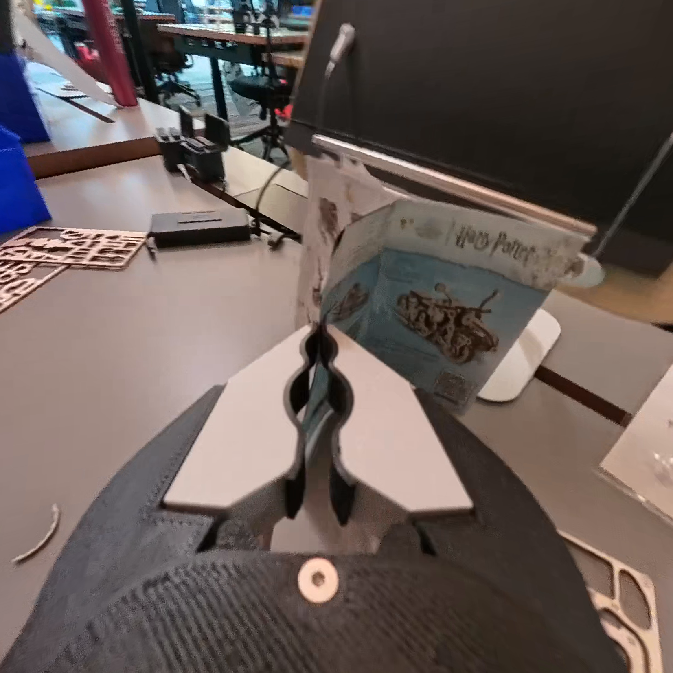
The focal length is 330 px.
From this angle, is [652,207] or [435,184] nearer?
[652,207]

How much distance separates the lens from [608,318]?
39.1 centimetres

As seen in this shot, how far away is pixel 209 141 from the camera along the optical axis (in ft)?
1.994

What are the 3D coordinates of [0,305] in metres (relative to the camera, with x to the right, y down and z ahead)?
(-0.357, -0.032, 0.332)

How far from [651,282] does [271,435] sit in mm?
212

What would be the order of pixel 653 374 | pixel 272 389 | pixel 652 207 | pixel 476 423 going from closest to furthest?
pixel 272 389, pixel 652 207, pixel 476 423, pixel 653 374

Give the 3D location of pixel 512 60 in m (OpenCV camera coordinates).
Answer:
(0.099, -0.155, 0.200)

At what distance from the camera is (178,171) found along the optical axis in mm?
632

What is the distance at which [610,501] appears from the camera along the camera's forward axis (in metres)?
0.236

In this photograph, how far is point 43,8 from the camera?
144.61 inches

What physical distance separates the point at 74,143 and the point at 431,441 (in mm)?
855

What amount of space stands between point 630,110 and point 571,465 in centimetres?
22.7

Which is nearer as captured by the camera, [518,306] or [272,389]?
[272,389]

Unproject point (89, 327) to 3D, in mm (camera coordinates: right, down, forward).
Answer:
(-250, -9, 321)

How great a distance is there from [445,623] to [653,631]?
0.243 metres

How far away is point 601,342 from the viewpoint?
0.360 metres

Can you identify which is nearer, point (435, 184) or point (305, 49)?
point (435, 184)

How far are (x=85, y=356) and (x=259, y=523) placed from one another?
31.5 cm

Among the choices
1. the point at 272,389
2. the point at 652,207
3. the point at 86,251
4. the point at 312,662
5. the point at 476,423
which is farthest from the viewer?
the point at 86,251

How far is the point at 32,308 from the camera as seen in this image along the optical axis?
1.093ft

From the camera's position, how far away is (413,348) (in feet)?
0.715

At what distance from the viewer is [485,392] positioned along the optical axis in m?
0.294

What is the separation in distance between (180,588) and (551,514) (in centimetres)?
26.2
